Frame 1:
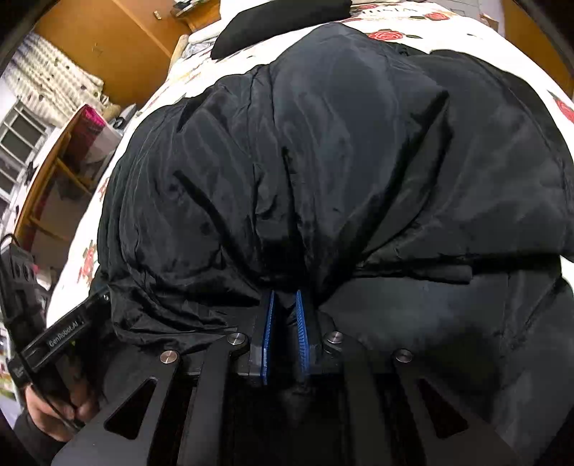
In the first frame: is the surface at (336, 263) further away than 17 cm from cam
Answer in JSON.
{"estimate": false}

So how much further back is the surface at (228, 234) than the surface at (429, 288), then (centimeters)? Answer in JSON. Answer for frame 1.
{"estimate_cm": 2.4}

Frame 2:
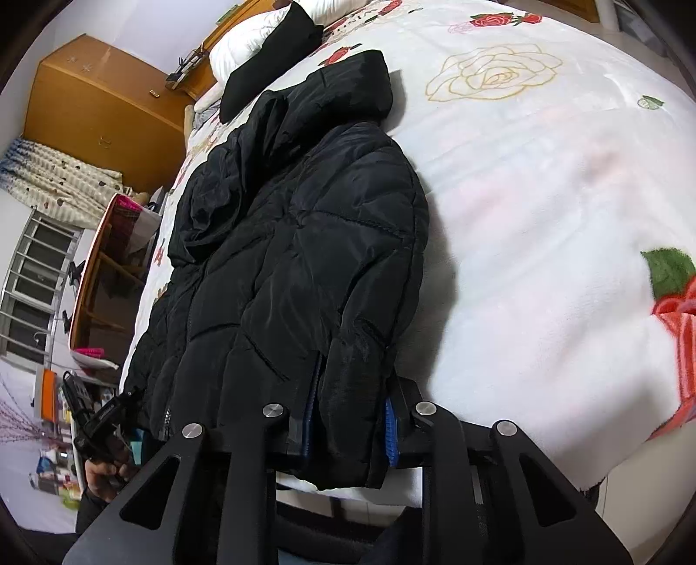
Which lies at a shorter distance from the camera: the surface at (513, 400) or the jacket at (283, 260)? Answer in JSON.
{"estimate": "surface at (513, 400)"}

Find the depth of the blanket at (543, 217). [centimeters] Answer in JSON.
{"estimate_cm": 9.6}

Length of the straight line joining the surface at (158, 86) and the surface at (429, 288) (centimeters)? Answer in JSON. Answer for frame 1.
{"estimate_cm": 164.4}

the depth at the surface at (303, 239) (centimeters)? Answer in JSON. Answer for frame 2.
{"estimate_cm": 14.7}

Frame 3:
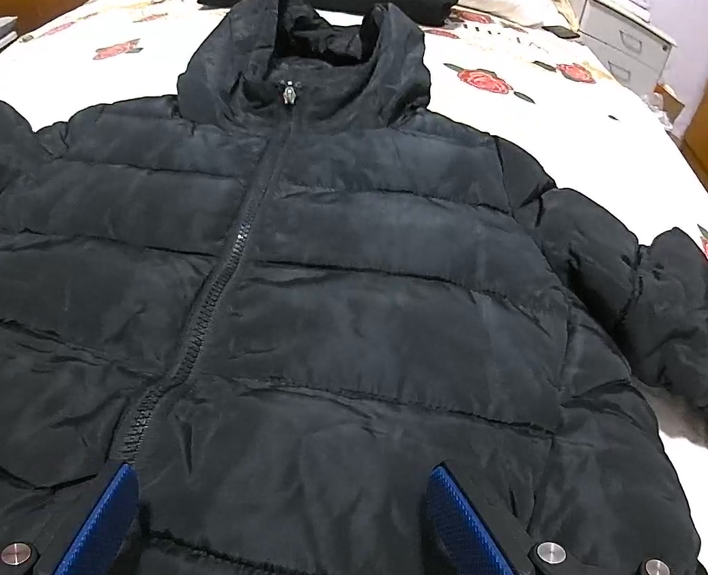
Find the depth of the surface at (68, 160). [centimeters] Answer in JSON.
{"estimate_cm": 23.9}

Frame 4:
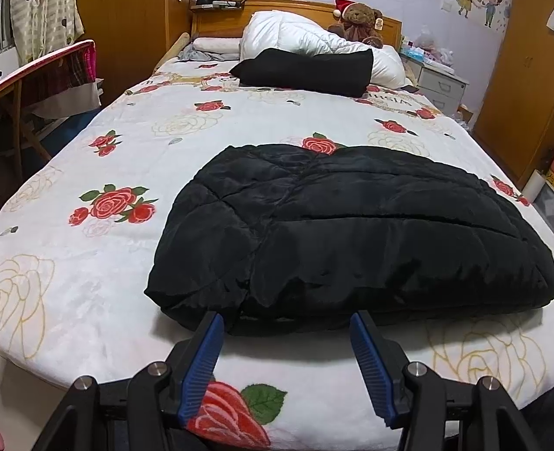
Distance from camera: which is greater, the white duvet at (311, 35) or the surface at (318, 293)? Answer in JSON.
{"estimate": "white duvet at (311, 35)"}

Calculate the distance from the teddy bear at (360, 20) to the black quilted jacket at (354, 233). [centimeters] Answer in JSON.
{"estimate_cm": 172.4}

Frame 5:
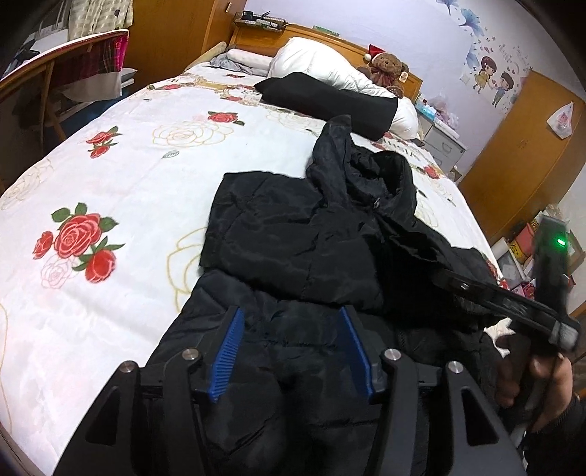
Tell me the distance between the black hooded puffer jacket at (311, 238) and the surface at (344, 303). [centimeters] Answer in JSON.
{"estimate_cm": 8.0}

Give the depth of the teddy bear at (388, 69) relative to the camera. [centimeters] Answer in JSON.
{"estimate_cm": 100.5}

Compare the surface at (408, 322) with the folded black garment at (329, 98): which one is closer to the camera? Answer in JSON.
{"estimate": "surface at (408, 322)"}

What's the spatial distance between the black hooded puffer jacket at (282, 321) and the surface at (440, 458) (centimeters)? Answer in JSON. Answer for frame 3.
{"estimate_cm": 8.8}

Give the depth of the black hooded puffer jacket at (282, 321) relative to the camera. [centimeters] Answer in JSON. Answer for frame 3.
{"estimate_cm": 18.1}

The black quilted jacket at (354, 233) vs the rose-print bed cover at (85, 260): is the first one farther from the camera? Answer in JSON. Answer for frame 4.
{"estimate": false}

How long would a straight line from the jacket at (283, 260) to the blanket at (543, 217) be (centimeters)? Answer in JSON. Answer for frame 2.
{"estimate_cm": 14.9}

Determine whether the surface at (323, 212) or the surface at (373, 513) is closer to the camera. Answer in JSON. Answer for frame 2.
{"estimate": "surface at (323, 212)"}

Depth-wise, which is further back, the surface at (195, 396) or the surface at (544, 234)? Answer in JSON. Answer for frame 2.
{"estimate": "surface at (195, 396)"}

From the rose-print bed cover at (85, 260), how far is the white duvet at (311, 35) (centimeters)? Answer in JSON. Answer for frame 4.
{"estimate_cm": 131.0}

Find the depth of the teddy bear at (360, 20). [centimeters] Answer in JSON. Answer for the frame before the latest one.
{"estimate_cm": 124.2}

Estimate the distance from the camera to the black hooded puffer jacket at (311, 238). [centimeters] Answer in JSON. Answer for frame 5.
{"estimate_cm": 25.1}

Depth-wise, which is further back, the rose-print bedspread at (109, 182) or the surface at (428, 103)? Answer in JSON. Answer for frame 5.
{"estimate": "surface at (428, 103)"}

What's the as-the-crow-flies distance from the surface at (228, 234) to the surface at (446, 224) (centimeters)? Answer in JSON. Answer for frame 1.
{"estimate_cm": 11.4}

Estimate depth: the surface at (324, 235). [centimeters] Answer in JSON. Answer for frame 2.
{"estimate_cm": 13.6}

